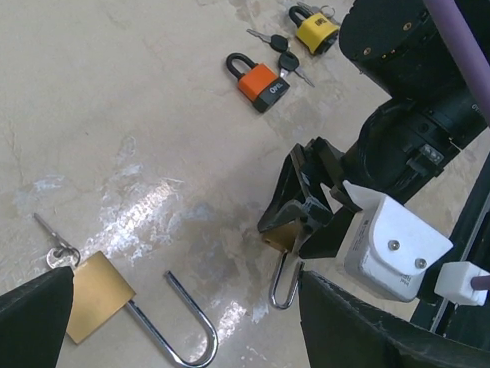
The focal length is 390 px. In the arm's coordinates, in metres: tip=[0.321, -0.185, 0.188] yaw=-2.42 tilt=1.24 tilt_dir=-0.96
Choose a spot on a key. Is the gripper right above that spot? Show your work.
Key: pixel (277, 41)
Spot straight below the gripper: (118, 324)
Error right in the picture ~ 0.157 m
Error up in the picture ~ 0.332 m
Picture right, in the arm's axes = (cos(yaw), sin(yaw)) = (cos(-2.42), sin(-2.42)) = (-0.751, -0.661)
Picture up, in the arm's axes = (-sin(yaw), cos(yaw)) = (0.661, -0.751)
Move = error right * picture right + error up * picture up = 0.157 * (-0.751, -0.661) + 0.332 * (0.661, -0.751) = (0.102, -0.353) m
New position = tip + move = (0.321, -0.185) + (0.102, -0.353) = (0.423, -0.538) m
Distance to move = sqrt(0.102**2 + (-0.353)**2) = 0.367 m
Lined up (within 0.02 m)? 0.367 >= 0.02, so no
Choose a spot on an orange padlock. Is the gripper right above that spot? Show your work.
Orange padlock: pixel (262, 86)
Spot straight below the gripper: (118, 324)
Error right in the picture ~ 0.125 m
Error up in the picture ~ 0.245 m
Picture right, in the arm's axes = (cos(yaw), sin(yaw)) = (cos(-2.42), sin(-2.42)) = (-0.751, -0.661)
Picture up, in the arm's axes = (-sin(yaw), cos(yaw)) = (0.661, -0.751)
Move = error right * picture right + error up * picture up = 0.125 * (-0.751, -0.661) + 0.245 * (0.661, -0.751) = (0.068, -0.267) m
New position = tip + move = (0.321, -0.185) + (0.068, -0.267) = (0.389, -0.452) m
Distance to move = sqrt(0.068**2 + (-0.267)**2) = 0.276 m
Lined up (within 0.02 m)? 0.276 >= 0.02, so no
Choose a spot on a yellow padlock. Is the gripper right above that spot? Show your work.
Yellow padlock: pixel (317, 31)
Spot straight below the gripper: (118, 324)
Error right in the picture ~ 0.201 m
Error up in the picture ~ 0.344 m
Picture right, in the arm's axes = (cos(yaw), sin(yaw)) = (cos(-2.42), sin(-2.42)) = (-0.751, -0.661)
Picture up, in the arm's axes = (-sin(yaw), cos(yaw)) = (0.661, -0.751)
Move = error right * picture right + error up * picture up = 0.201 * (-0.751, -0.661) + 0.344 * (0.661, -0.751) = (0.076, -0.391) m
New position = tip + move = (0.321, -0.185) + (0.076, -0.391) = (0.397, -0.576) m
Distance to move = sqrt(0.076**2 + (-0.391)**2) = 0.398 m
Lined up (within 0.02 m)? 0.398 >= 0.02, so no
